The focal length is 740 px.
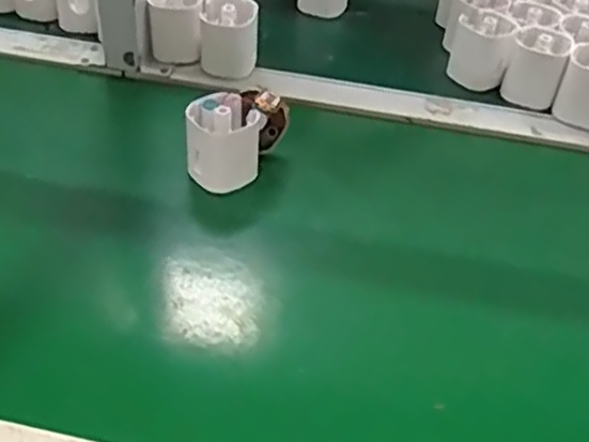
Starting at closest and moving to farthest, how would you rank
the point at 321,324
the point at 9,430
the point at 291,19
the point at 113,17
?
1. the point at 9,430
2. the point at 321,324
3. the point at 113,17
4. the point at 291,19

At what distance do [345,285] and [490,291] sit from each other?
13.0cm

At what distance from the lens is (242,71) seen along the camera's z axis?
75.7 centimetres

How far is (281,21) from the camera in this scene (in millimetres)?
895

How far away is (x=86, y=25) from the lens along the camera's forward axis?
809mm

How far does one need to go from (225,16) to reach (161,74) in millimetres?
89

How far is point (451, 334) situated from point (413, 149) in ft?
1.21

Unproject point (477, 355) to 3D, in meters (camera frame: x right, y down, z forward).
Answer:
(0.159, 0.117, 0.645)

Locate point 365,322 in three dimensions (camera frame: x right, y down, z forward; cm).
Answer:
(6.0, 8.6, 62.3)

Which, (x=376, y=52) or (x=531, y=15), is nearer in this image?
(x=531, y=15)

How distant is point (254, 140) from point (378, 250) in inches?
5.49

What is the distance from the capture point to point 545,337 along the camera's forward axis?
64.4cm

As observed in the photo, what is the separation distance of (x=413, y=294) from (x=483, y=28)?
0.30 meters

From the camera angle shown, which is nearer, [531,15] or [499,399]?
[499,399]

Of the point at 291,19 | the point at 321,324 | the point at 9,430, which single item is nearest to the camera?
the point at 9,430

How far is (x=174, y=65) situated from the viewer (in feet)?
2.50

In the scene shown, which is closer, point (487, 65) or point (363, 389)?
point (363, 389)

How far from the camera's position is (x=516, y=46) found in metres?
0.73

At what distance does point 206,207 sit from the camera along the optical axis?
0.63 m

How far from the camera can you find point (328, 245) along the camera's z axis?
599 millimetres

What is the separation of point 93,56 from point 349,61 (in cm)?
34.0

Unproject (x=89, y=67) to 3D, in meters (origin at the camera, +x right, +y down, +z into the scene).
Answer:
(-0.216, -0.161, 0.770)

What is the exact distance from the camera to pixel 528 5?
0.79 m
